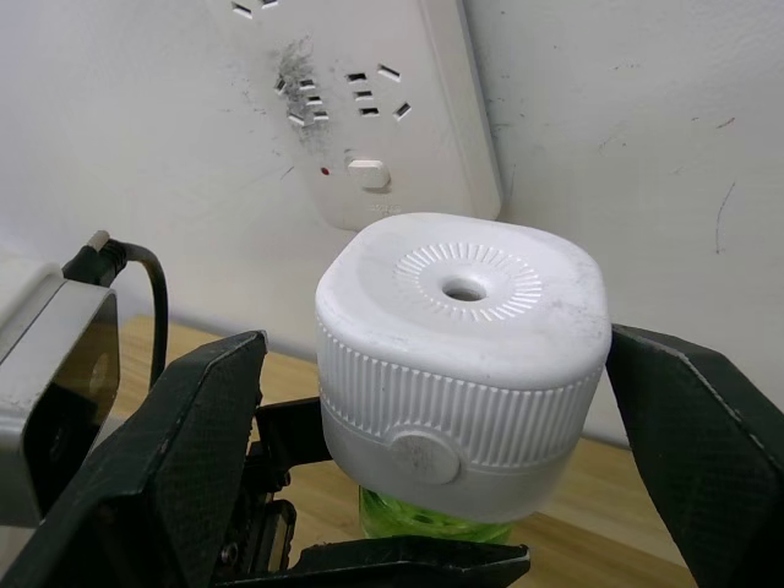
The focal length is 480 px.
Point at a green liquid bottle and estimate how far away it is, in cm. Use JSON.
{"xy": [387, 517], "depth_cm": 10.7}
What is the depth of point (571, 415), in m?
0.076
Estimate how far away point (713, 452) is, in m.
0.066
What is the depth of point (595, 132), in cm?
16.5
